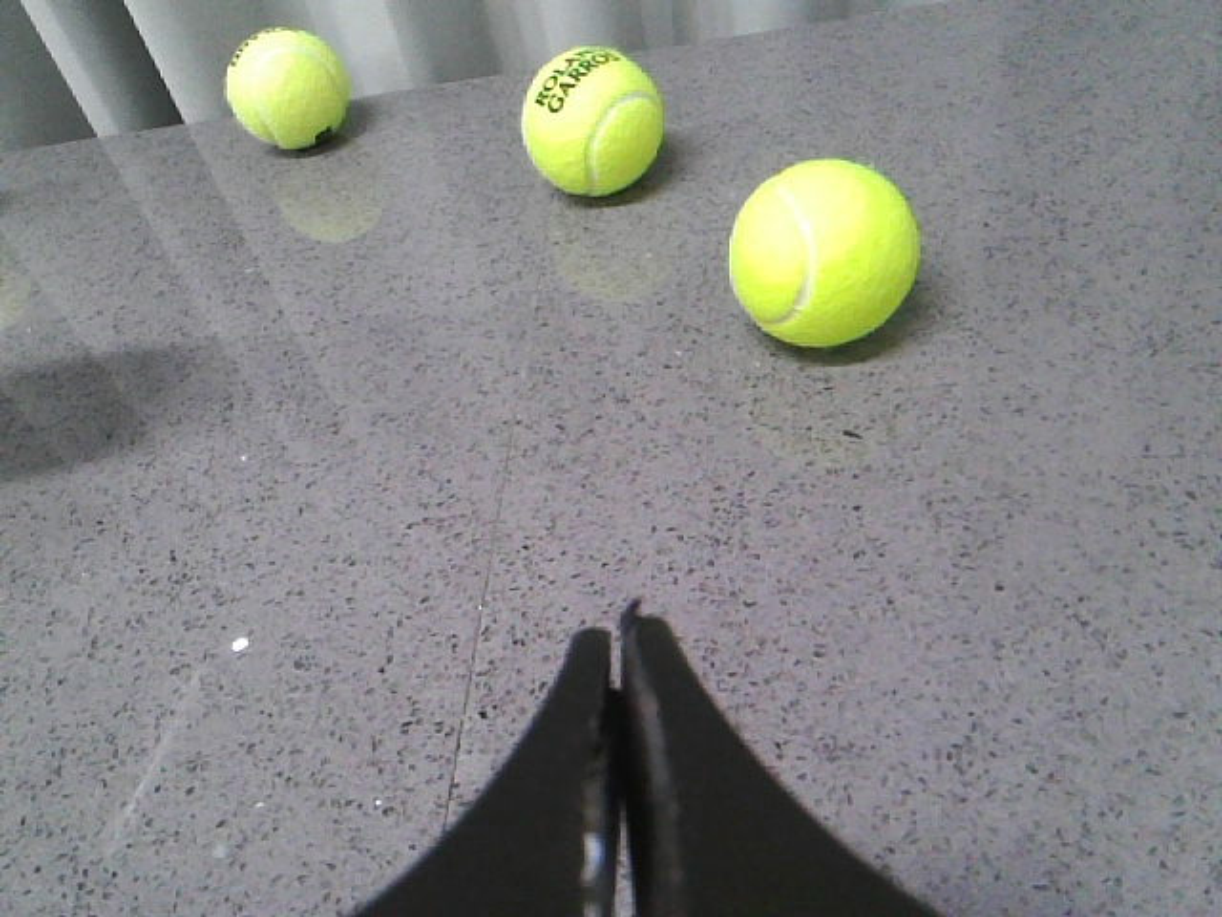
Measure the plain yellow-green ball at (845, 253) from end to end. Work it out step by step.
True span ≈ 6.5 cm
Edge pixels: (730, 253), (919, 253)
Apparent span = 919 - 730 = 189 px
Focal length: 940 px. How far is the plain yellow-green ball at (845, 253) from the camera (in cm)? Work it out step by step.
Distance from the camera = focal length × true span / apparent span = 940 × 6.5 / 189 = 32.3 cm
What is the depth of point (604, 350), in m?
0.381
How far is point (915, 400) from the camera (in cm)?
33.1
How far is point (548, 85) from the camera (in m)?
0.434
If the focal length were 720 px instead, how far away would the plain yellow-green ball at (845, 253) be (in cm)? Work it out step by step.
Distance from the camera = focal length × true span / apparent span = 720 × 6.5 / 189 = 24.8 cm
